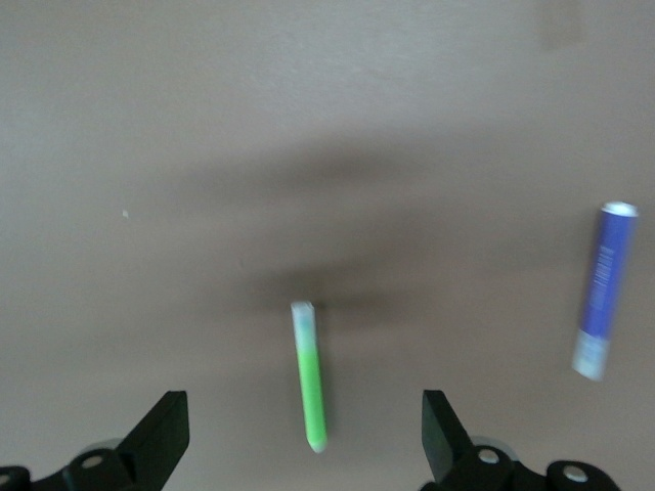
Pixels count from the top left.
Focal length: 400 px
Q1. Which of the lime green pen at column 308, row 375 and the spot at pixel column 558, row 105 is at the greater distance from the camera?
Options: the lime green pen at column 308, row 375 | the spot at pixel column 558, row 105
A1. the lime green pen at column 308, row 375

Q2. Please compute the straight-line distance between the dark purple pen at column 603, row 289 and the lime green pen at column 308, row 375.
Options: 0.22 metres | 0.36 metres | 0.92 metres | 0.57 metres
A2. 0.22 metres

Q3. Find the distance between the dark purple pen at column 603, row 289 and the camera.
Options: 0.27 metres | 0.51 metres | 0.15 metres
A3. 0.27 metres

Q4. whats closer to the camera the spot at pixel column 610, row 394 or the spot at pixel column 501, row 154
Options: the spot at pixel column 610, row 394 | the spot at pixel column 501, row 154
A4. the spot at pixel column 501, row 154

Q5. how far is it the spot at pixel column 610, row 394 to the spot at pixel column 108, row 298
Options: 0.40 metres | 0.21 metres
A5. 0.40 metres

